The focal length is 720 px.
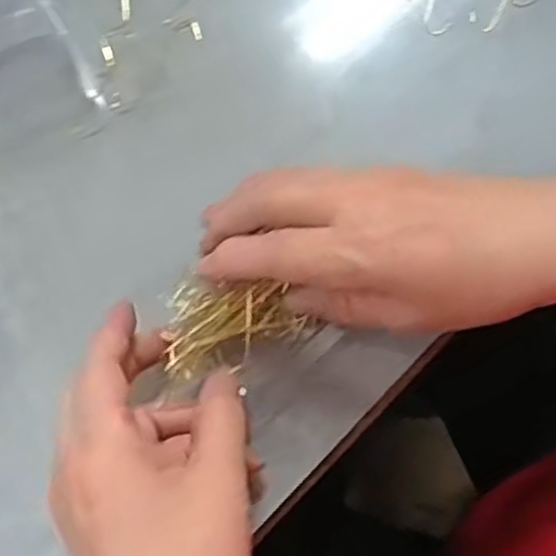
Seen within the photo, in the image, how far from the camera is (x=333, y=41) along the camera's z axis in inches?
14.79

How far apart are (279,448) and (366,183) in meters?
0.127

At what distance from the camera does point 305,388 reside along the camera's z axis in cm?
34.1

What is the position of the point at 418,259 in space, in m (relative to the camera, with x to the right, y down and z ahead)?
(0.053, -0.008, 0.268)

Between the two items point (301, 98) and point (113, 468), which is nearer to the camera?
point (113, 468)

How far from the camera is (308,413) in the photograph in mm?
339

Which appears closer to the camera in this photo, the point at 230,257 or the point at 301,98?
the point at 230,257

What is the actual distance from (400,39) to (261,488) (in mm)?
232

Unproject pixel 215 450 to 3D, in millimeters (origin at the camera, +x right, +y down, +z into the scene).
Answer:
(-21, 62, 279)

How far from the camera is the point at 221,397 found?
11.64 inches

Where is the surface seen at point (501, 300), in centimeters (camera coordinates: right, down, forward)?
(8.6, 0.8, 27.2)

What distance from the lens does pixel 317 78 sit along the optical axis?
0.372 meters

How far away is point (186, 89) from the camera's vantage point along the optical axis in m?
0.386

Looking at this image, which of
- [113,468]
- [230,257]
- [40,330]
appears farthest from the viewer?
[40,330]

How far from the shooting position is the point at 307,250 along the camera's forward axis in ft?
0.928

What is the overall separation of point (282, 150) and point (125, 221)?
0.087 meters

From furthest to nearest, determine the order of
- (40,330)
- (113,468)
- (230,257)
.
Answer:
(40,330)
(230,257)
(113,468)

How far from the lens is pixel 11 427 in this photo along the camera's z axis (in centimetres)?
36.1

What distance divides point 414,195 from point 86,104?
7.67 inches

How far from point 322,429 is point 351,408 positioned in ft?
0.053

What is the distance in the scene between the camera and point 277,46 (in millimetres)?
380

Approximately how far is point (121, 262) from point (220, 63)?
0.382ft

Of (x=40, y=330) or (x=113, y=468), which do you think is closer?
(x=113, y=468)
